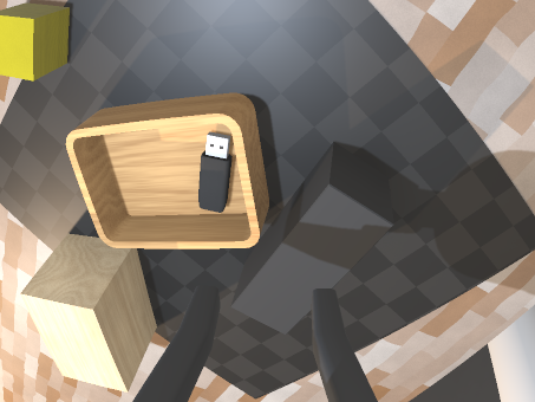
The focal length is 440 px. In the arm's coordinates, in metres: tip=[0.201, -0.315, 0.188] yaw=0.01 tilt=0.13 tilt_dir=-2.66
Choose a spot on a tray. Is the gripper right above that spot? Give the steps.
Tray: pixel (164, 173)
Spot straight below the gripper: (296, 172)
Error right in the picture ≈ -0.078 m
Error up in the picture ≈ -0.003 m
Picture right, in the arm's axes = (cos(yaw), sin(yaw)) = (cos(0.01), sin(0.01)) = (1.000, 0.010)
Picture up, in the arm's axes = (-sin(yaw), cos(yaw)) = (-0.010, 1.000)
Move = error right × picture right + error up × picture up = -0.078 × (1.000, 0.010) + (-0.003) × (-0.010, 1.000) = (-0.078, -0.004) m
Target = tip + move = (0.201, -0.315) + (-0.078, -0.004) = (0.123, -0.319) m
Length of the move = √((-0.078)² + (-0.004)²) = 0.078 m
Lined up (within 0.02 m)? 0.078 ≥ 0.02, so no
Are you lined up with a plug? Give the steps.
Plug: pixel (215, 173)
Spot straight below the gripper: (296, 172)
Error right in the picture ≈ -0.043 m
Error up in the picture ≈ 0.003 m
Picture right, in the arm's axes = (cos(yaw), sin(yaw)) = (cos(0.01), sin(0.01)) = (1.000, 0.010)
Picture up, in the arm's axes = (-sin(yaw), cos(yaw)) = (-0.010, 1.000)
Move = error right × picture right + error up × picture up = -0.043 × (1.000, 0.010) + 0.003 × (-0.010, 1.000) = (-0.043, 0.003) m
Target = tip + move = (0.201, -0.315) + (-0.043, 0.003) = (0.158, -0.312) m
Length of the move = √((-0.043)² + 0.003²) = 0.043 m
Lined up (within 0.02 m)? 0.043 ≥ 0.02, so no
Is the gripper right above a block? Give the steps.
Block: pixel (314, 239)
Spot straight below the gripper: (296, 172)
Error right in the picture ≈ 0.014 m
Error up in the picture ≈ -0.009 m
Picture right, in the arm's axes = (cos(yaw), sin(yaw)) = (cos(0.01), sin(0.01)) = (1.000, 0.010)
Picture up, in the arm's axes = (-sin(yaw), cos(yaw)) = (-0.010, 1.000)
Move = error right × picture right + error up × picture up = 0.014 × (1.000, 0.010) + (-0.009) × (-0.010, 1.000) = (0.014, -0.009) m
Target = tip + move = (0.201, -0.315) + (0.014, -0.009) = (0.215, -0.324) m
Length of the move = √(0.014² + (-0.009)²) = 0.017 m
Lined up (within 0.02 m)? 0.017 < 0.02, so yes
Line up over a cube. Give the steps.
Cube: pixel (27, 40)
Spot straight below the gripper: (296, 172)
Error right in the picture ≈ -0.134 m
Error up in the picture ≈ 0.085 m
Picture right, in the arm's axes = (cos(yaw), sin(yaw)) = (cos(0.01), sin(0.01)) = (1.000, 0.010)
Picture up, in the arm's axes = (-sin(yaw), cos(yaw)) = (-0.010, 1.000)
Move = error right × picture right + error up × picture up = -0.134 × (1.000, 0.010) + 0.085 × (-0.010, 1.000) = (-0.135, 0.084) m
Target = tip + move = (0.201, -0.315) + (-0.135, 0.084) = (0.066, -0.231) m
Length of the move = √((-0.135)² + 0.084²) = 0.159 m
Lined up before the move (within 0.02 m)? 0.159 ≥ 0.02, so no
